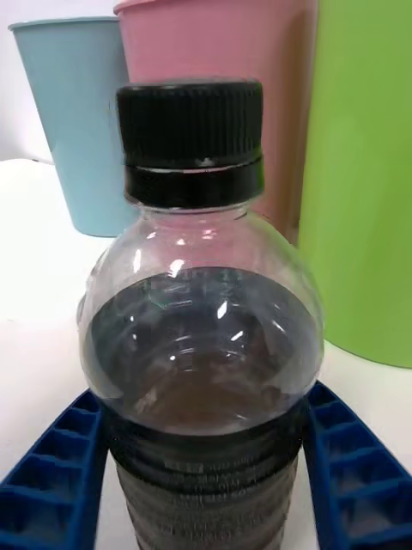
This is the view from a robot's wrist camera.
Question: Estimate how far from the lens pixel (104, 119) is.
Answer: Maybe 13.6 in.

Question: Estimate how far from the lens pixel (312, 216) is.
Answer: Maybe 9.2 in.

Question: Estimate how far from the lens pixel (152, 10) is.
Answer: Maybe 8.5 in.

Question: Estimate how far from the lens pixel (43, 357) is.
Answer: Maybe 10.3 in.

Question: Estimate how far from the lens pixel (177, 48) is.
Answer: Maybe 8.8 in.

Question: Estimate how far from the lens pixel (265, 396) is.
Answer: Maybe 3.3 in.

